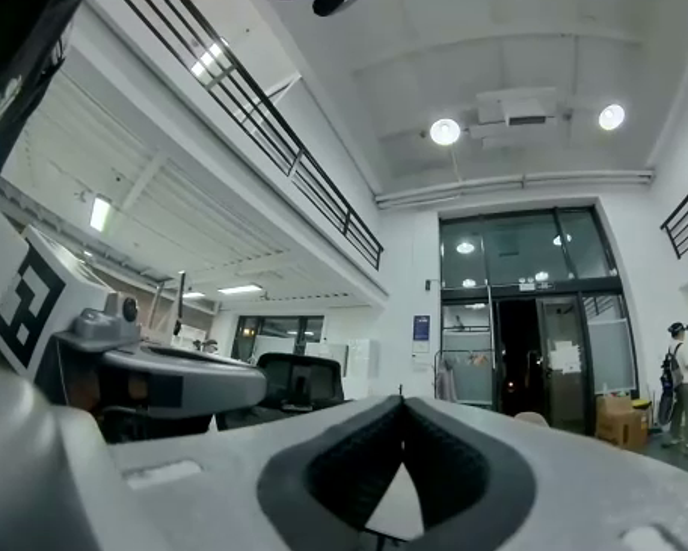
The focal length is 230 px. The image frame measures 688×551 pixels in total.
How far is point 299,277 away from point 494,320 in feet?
12.200

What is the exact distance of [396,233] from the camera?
507.0 centimetres

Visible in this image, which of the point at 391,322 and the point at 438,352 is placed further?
the point at 391,322

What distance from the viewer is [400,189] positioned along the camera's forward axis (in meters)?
5.517

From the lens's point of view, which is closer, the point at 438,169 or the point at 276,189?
the point at 276,189

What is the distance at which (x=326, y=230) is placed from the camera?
2880mm

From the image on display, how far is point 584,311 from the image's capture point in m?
2.594

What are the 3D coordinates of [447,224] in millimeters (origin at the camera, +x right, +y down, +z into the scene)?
(2381, -1243, 4886)

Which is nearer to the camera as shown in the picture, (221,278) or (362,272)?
(362,272)

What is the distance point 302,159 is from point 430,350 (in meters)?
3.686

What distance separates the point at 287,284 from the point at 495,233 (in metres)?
4.623

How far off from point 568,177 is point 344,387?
241.77 inches

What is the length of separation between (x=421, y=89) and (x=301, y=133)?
262.3cm

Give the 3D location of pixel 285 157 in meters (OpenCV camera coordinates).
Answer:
(-0.783, -1.486, 2.795)

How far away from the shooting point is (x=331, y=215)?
370.0 centimetres

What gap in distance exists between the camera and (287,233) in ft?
8.095

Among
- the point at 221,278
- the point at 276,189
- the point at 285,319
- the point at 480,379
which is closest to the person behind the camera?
the point at 276,189

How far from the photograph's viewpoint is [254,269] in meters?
3.741

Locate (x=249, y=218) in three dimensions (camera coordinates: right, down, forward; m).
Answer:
(-0.970, -0.578, 2.309)

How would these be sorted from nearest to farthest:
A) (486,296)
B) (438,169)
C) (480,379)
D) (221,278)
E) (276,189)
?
(276,189), (480,379), (486,296), (221,278), (438,169)

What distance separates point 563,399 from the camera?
7.693 feet

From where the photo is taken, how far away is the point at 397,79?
3546 millimetres

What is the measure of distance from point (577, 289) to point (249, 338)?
802.5 cm
